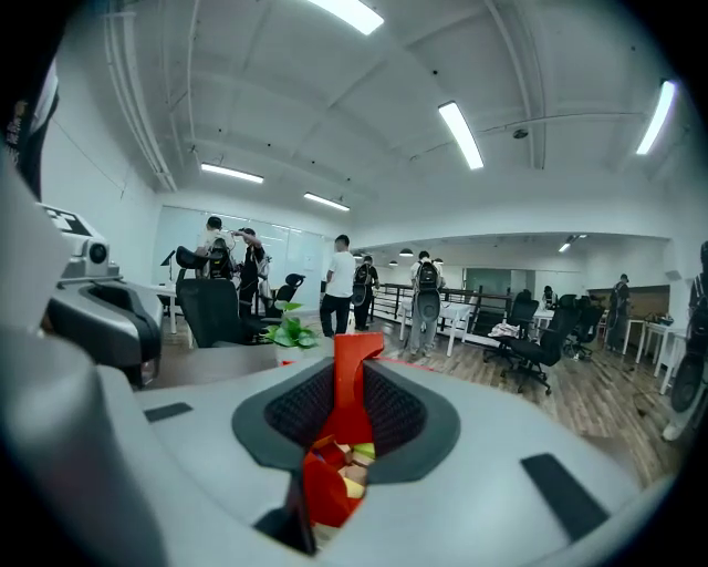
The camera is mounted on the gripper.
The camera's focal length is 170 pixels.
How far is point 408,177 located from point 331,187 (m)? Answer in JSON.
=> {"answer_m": 2.05}
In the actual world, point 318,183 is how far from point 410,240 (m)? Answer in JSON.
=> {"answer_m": 2.86}
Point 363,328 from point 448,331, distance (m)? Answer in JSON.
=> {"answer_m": 1.84}
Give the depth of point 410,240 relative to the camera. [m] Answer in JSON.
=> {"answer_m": 3.97}
